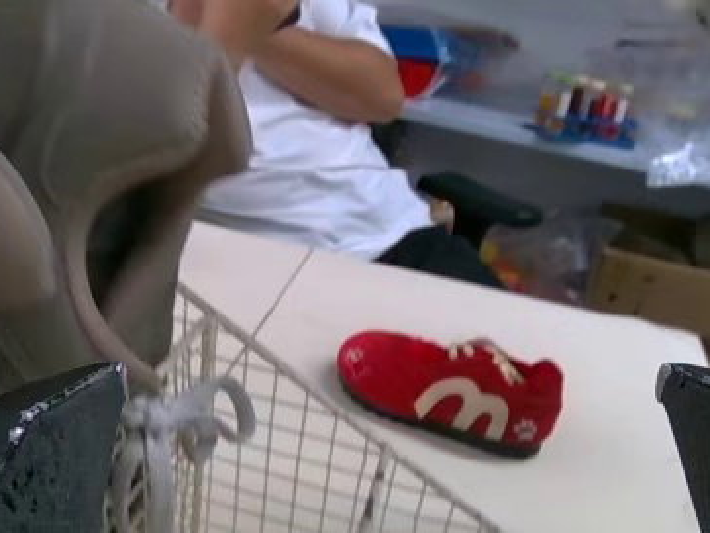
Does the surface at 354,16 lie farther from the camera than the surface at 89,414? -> Yep.
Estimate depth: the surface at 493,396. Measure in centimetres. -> 50.2 centimeters.
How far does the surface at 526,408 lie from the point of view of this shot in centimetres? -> 50.2 centimeters.
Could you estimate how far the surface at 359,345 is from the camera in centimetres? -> 53.7 centimeters.
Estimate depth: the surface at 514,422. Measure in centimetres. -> 50.1 centimeters.
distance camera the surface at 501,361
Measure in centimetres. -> 51.6 centimeters.
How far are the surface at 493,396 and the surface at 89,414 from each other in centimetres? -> 43.9 centimeters.
